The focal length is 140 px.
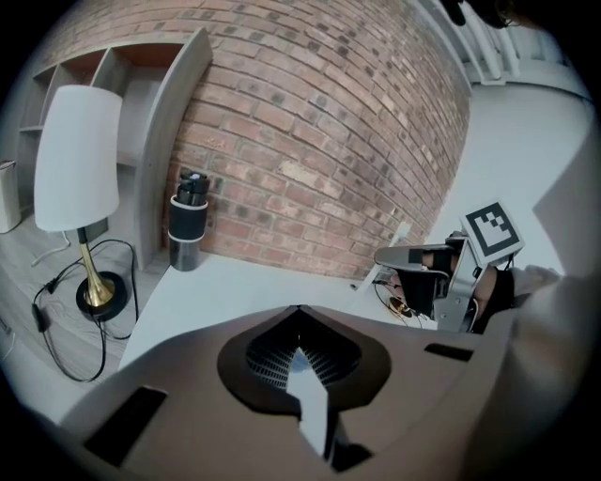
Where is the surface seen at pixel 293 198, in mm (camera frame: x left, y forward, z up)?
(20, 441, 129)

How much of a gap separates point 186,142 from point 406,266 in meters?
0.546

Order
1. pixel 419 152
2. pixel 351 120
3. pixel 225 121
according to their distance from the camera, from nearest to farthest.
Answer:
pixel 225 121 → pixel 351 120 → pixel 419 152

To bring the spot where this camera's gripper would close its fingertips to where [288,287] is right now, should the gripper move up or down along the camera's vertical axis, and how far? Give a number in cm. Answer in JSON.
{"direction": "down", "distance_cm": 11.5}

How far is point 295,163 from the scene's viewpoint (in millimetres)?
393

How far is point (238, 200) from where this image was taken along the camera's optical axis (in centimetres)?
39.6

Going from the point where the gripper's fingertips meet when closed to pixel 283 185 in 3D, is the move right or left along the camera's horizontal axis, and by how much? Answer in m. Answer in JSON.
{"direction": "left", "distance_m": 0.058}

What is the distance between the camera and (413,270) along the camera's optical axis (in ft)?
0.486

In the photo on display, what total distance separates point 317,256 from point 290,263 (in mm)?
116

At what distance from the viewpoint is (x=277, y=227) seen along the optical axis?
47.0 centimetres

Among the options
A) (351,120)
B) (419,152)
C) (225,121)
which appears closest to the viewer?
(225,121)

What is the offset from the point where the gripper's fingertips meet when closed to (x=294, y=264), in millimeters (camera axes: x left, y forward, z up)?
(29, 452, -48)

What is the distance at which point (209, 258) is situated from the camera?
0.416 m

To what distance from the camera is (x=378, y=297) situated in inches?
25.92

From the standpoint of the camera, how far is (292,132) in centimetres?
34.9

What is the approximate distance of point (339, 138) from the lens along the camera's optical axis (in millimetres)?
387

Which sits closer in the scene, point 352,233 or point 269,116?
point 269,116

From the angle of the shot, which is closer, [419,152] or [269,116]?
[269,116]

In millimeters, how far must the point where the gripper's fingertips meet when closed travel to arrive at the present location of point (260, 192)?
373

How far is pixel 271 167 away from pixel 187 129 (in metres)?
0.265

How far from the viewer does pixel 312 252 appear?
21.99 inches

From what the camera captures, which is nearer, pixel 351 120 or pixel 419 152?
pixel 351 120

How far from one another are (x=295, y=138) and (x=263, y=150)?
9.8cm

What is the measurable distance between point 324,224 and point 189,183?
0.427 meters

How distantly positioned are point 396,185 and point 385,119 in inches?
10.87

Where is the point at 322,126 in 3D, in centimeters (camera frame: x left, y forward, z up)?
(-6.9, 35.8, 33.9)

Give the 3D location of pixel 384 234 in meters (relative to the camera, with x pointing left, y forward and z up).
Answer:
(-0.420, 0.643, 0.024)
